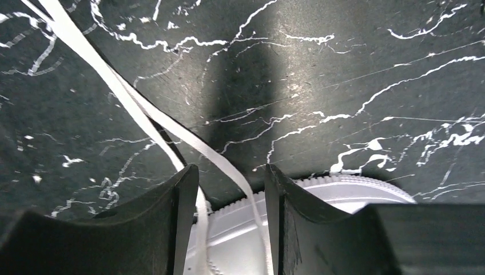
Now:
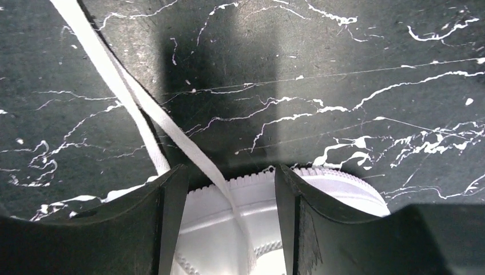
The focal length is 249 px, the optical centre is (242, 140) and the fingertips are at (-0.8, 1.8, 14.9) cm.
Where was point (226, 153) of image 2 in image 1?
[245, 171]
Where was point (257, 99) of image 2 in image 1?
[261, 120]
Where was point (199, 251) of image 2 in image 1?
[227, 259]
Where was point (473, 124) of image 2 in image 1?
out of view
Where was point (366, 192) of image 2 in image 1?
[390, 193]
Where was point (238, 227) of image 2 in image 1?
[260, 236]
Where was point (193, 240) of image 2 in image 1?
[222, 249]
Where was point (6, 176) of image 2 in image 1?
[86, 207]
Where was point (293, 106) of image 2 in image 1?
[296, 121]
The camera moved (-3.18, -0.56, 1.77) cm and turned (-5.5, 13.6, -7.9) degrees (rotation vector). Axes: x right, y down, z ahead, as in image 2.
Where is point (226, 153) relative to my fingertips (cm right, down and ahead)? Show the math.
Same point in image 1: (245, 171)
Lens distortion: small
Corrected for the turn = (245, 171) rotated by (5.5, -13.6, 7.9) degrees = (183, 143)
Parallax in x = 183 - 226 = -43 px
Pixels from centre = 183 - 242 = -59 px
Depth = (focal length * move right - pixels from centre * move ahead) / parallax = (249 * (-3.18) - (-59) * 1.77) / (-43) = (-791.82 - (-104.43)) / (-43) = -687.39 / (-43) = 16.0 cm
Right of the camera = (x - centre x) * depth / focal length = (226 - 242) * 16.0 / 249 = -1.0 cm
Down from the camera = (y - centre y) * depth / focal length = (153 - 140) * 16.0 / 249 = 0.8 cm
Offset = (right, down, depth) - fingertips = (-1.0, 0.8, 16.0) - (-0.8, 1.8, 14.9) = (-0.2, -1.0, 1.1) cm
Would closing now pinch that exact spot? maybe
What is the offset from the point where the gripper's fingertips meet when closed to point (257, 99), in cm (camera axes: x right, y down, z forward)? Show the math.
Same point in image 1: (261, 120)
Lens distortion: small
Corrected for the turn = (261, 120) rotated by (5.5, -13.6, 7.9) degrees = (206, 94)
Parallax in x = 206 - 257 = -51 px
Pixels from centre = 206 - 242 = -36 px
Depth = (focal length * move right - pixels from centre * move ahead) / parallax = (249 * (-3.18) - (-36) * 1.77) / (-51) = (-791.82 - (-63.72)) / (-51) = -728.1 / (-51) = 14.3 cm
Right of the camera = (x - centre x) * depth / focal length = (257 - 242) * 14.3 / 249 = 0.9 cm
Down from the camera = (y - centre y) * depth / focal length = (99 - 140) * 14.3 / 249 = -2.4 cm
Offset = (right, down, depth) - fingertips = (0.9, -2.4, 14.3) - (-0.8, 1.8, 14.9) = (1.7, -4.2, -0.6) cm
Would closing now pinch that exact spot? no
